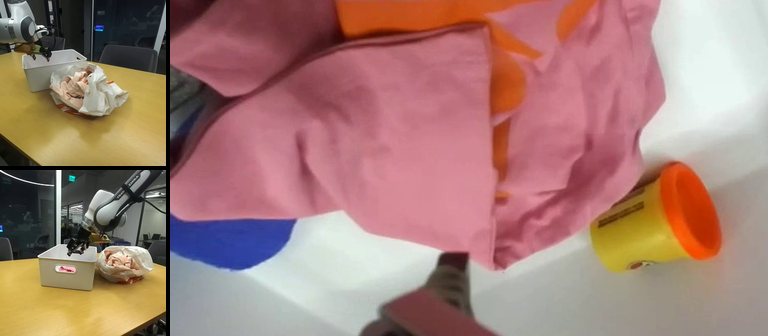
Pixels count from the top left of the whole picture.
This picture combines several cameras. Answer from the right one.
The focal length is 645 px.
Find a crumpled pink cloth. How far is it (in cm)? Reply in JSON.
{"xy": [379, 139], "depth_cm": 27.7}
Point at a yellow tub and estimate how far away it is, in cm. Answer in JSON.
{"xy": [637, 234], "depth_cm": 33.2}
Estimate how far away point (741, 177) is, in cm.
35.3
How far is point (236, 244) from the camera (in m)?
0.328
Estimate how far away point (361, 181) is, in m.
0.287
